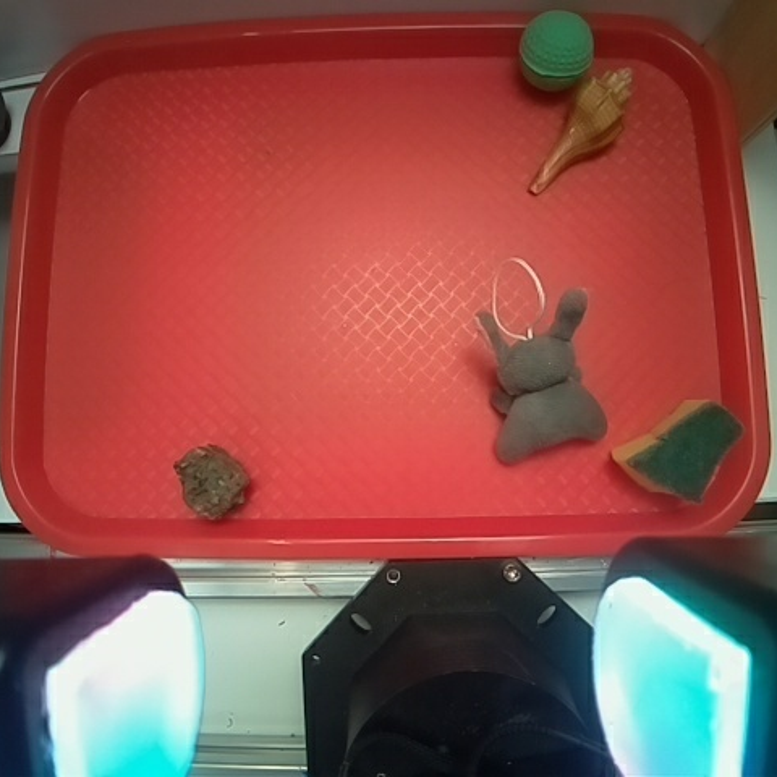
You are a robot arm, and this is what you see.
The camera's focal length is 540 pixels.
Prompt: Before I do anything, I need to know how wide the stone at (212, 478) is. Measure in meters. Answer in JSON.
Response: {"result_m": 0.032}

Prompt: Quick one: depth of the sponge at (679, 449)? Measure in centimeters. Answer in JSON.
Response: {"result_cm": 25.0}

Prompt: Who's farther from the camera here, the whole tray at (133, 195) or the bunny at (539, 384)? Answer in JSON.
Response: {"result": "whole tray"}

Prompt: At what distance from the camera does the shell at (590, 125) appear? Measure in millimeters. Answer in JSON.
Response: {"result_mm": 273}

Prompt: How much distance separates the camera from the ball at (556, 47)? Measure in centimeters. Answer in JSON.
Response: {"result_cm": 26.5}

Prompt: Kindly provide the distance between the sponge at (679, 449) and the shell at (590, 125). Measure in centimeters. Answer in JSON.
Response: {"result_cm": 17.3}

